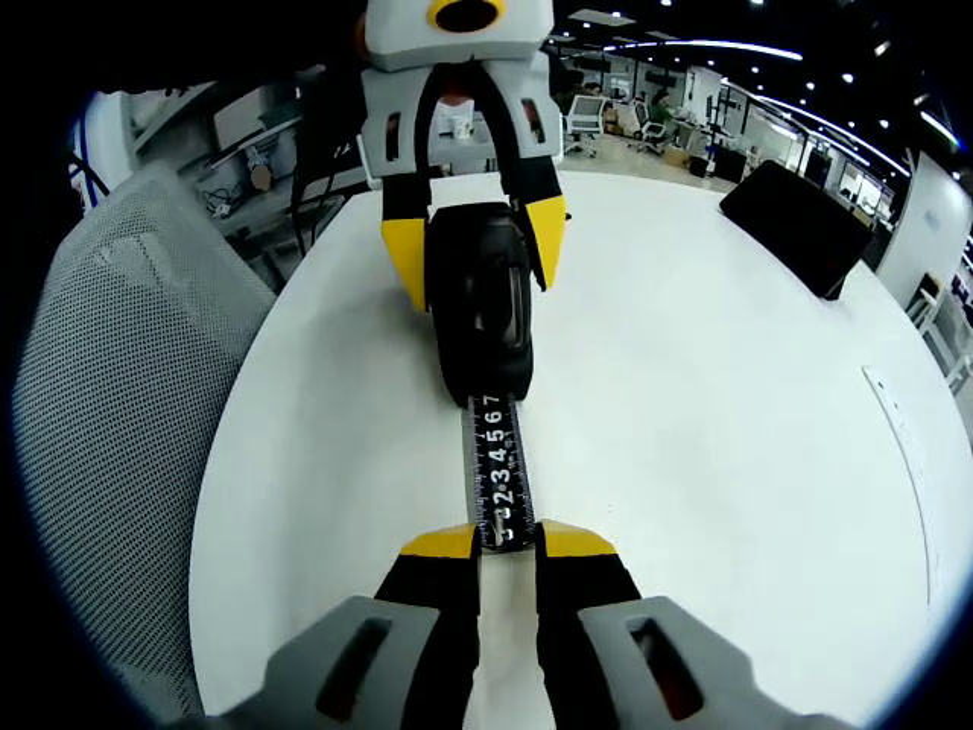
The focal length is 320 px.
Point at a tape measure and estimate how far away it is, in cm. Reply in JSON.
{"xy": [502, 490], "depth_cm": 12.7}
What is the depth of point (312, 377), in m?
0.19
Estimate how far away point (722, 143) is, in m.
2.79
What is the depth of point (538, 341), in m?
0.20
